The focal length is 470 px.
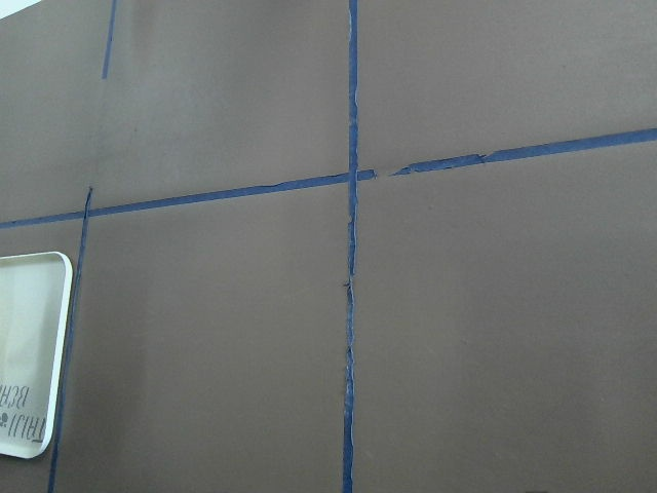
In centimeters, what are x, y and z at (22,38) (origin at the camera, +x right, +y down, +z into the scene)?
(-54.0, -36.2, 82.8)

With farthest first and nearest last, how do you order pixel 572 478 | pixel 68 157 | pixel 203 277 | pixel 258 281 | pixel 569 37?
pixel 68 157 → pixel 203 277 → pixel 258 281 → pixel 569 37 → pixel 572 478

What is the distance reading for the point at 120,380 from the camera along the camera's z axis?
0.574m

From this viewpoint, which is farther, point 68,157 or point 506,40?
point 68,157

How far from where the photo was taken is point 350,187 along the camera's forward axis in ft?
1.607

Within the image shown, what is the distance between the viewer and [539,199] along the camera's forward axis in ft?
1.341

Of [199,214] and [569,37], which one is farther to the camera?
[199,214]

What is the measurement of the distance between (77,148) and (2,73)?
11.55 inches

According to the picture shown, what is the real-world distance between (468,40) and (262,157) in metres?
0.250

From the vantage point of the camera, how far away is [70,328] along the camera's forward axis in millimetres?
630

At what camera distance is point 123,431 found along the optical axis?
1.825ft

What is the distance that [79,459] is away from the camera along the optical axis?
0.577 metres

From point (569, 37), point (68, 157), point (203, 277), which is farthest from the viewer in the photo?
point (68, 157)

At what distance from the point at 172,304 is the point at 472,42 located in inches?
17.03

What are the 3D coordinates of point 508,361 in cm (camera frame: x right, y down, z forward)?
(14.9, 9.7, 39.5)

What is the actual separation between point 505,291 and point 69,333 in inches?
21.60

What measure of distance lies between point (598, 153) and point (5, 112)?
34.95 inches

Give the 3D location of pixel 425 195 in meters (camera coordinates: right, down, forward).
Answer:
(0.091, -0.047, 0.453)

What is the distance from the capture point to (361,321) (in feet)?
1.496

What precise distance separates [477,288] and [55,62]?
29.54 inches

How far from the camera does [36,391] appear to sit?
2.073 ft

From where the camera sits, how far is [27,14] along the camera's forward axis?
2.744ft

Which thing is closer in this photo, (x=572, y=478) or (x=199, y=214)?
(x=572, y=478)
